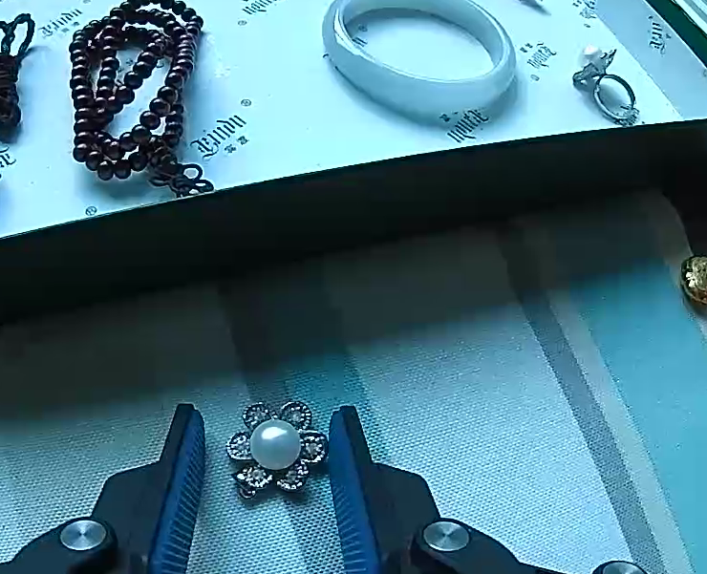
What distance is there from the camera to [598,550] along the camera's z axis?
4.88 inches

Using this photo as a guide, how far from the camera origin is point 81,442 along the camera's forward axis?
0.388 ft

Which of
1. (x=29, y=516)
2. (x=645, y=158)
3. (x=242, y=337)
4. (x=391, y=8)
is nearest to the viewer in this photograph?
(x=29, y=516)

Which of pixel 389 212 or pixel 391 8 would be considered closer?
pixel 389 212

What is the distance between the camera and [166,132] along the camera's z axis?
0.156 m

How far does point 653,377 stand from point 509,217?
6.2 centimetres

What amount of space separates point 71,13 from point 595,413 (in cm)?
22.3

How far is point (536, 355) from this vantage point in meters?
0.147

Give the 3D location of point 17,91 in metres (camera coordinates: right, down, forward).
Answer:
(-0.110, -0.066, 0.165)

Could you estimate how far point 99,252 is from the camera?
114mm

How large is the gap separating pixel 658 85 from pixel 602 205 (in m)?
0.088

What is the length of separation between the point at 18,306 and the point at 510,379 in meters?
0.121

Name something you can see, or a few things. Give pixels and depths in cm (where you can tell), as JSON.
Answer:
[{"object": "green jewelry tray", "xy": [228, 226], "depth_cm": 12.2}, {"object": "ring", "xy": [608, 95]}, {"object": "dark red bead strand", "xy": [137, 95]}, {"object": "white bangle", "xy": [419, 52]}, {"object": "pearl flower brooch", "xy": [276, 449], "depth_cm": 11.9}]

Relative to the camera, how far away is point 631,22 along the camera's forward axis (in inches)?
8.59

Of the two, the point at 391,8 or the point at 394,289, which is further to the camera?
the point at 391,8

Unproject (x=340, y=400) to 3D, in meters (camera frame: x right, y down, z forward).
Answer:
(-0.003, 0.026, 0.133)

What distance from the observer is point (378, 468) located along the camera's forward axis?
9.9cm

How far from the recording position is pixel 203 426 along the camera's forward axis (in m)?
0.122
